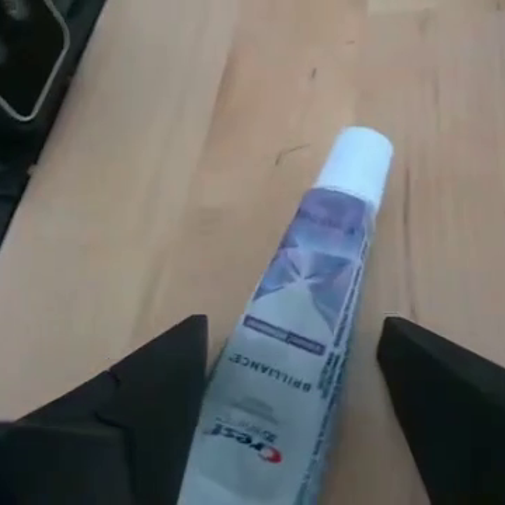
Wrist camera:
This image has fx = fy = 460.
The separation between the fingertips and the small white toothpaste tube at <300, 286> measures 15 millimeters.
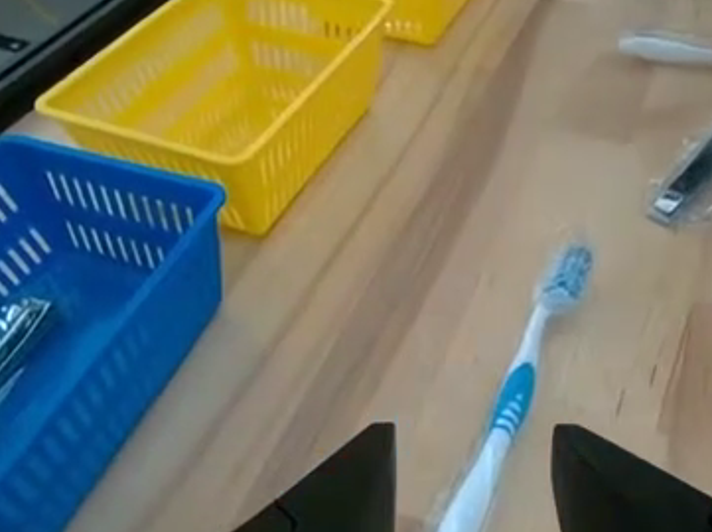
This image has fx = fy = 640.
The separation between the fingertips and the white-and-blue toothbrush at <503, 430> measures 127 millimeters.
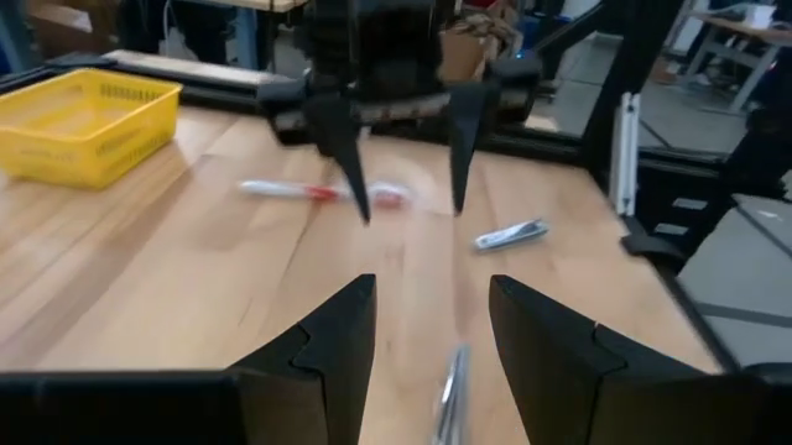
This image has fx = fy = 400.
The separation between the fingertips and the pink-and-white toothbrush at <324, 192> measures 306 millimeters.
